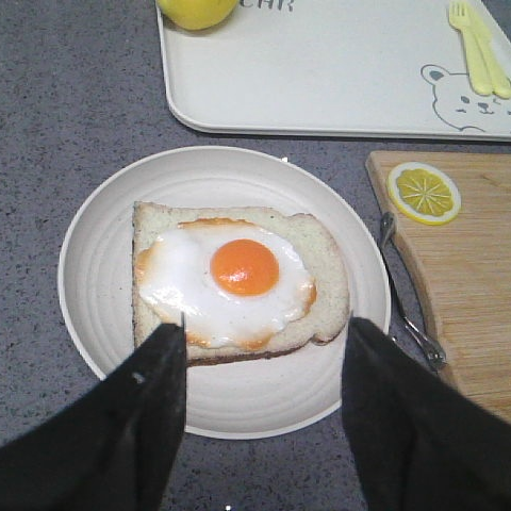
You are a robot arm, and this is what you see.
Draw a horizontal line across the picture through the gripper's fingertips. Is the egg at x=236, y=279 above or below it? above
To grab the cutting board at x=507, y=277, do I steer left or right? right
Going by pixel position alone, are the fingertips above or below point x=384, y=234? below
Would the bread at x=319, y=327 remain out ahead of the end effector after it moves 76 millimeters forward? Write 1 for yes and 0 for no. 1
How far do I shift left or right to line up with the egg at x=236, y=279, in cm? left by 1.2
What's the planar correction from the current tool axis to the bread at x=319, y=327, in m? right by 0.037 and down by 0.091
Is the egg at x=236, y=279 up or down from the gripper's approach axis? down
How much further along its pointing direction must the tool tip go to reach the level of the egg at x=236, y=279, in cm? 18.4
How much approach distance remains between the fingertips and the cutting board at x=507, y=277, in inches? 9.4
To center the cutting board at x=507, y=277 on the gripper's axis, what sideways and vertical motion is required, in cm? right by 17.6 and down by 8.7
